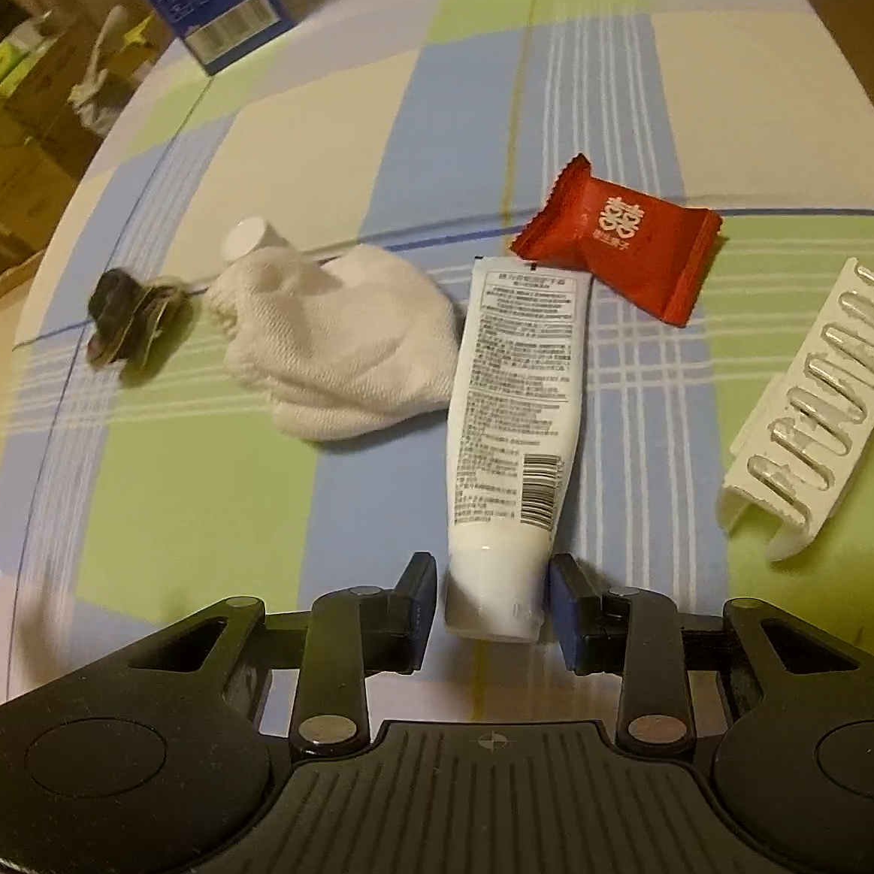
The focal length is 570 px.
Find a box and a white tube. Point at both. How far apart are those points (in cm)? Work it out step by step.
Box: at (223, 16), depth ≈ 33.7 cm
White tube: at (520, 376), depth ≈ 18.3 cm
Gap across the image ≈ 40.7 cm
Depth gap = 33.7 − 18.3 = 15.4 cm
Straight-line distance = √(gap across the image² + depth gap²) = √(40.7² + 15.4²) = 43.5 cm
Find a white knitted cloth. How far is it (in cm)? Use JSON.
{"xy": [349, 345], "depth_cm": 18.0}
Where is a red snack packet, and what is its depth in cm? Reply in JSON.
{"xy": [645, 246], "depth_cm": 18.5}
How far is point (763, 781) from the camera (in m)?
0.05
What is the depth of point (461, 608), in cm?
14.0
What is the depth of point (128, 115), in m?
0.42
